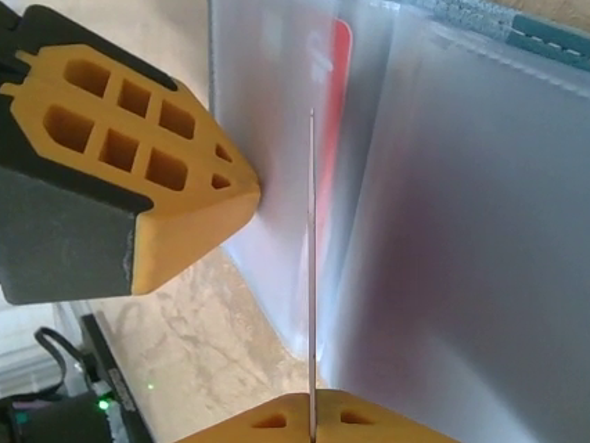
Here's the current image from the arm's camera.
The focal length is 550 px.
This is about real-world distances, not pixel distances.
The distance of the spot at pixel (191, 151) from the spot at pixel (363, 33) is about 2.1 inches.
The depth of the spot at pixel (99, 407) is 15.9 inches.
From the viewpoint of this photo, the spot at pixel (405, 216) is 4.4 inches away.
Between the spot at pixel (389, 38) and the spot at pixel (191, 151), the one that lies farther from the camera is the spot at pixel (191, 151).
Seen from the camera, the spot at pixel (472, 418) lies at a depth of 4.2 inches.
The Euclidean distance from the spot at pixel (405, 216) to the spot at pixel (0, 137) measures 3.3 inches.
